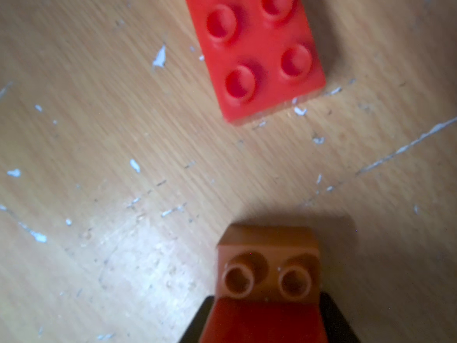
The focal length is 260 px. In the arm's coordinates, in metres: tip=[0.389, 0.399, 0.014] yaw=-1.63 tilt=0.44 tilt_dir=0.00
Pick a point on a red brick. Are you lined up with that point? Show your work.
Red brick: at (264, 341)
Going straight down, the gripper lands at: (260, 309)
Gap right in the image: about 0.001 m
Gap up in the image: about 0.009 m (measured parallel to the ground, though from here the point appears below the landing spot)
Image right, in the arm's axes = (cos(yaw), sin(yaw)) = (cos(-1.63), sin(-1.63)) = (-0.059, -0.998)
Image up, in the arm's axes = (-sin(yaw), cos(yaw)) = (0.998, -0.059)
Move = gap right * image right + gap up * image up = 0.001 * (-0.059, -0.998) + 0.009 * (0.998, -0.059) = (0.009, -0.002) m
Target = tip + move = (0.389, 0.399) + (0.009, -0.002) = (0.398, 0.397) m
Length of the move = sqrt(0.009^2 + (-0.002)^2) = 0.009 m
Lined up (within 0.02 m)? 0.009 < 0.02, so yes
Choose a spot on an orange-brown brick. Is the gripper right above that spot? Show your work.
Orange-brown brick: at (265, 252)
Going straight down, the gripper lands at: (260, 309)
Gap right in the image: about 0.002 m
Gap up in the image: about 0.025 m
Image right, in the arm's axes = (cos(yaw), sin(yaw)) = (cos(-1.63), sin(-1.63)) = (-0.059, -0.998)
Image up, in the arm's axes = (-sin(yaw), cos(yaw)) = (0.998, -0.059)
Move = gap right * image right + gap up * image up = 0.002 * (-0.059, -0.998) + 0.025 * (0.998, -0.059) = (0.025, -0.003) m
Target = tip + move = (0.389, 0.399) + (0.025, -0.003) = (0.414, 0.396) m
Length of the move = sqrt(0.025^2 + (-0.003)^2) = 0.025 m
Lined up (within 0.02 m)? 0.025 >= 0.02, so no
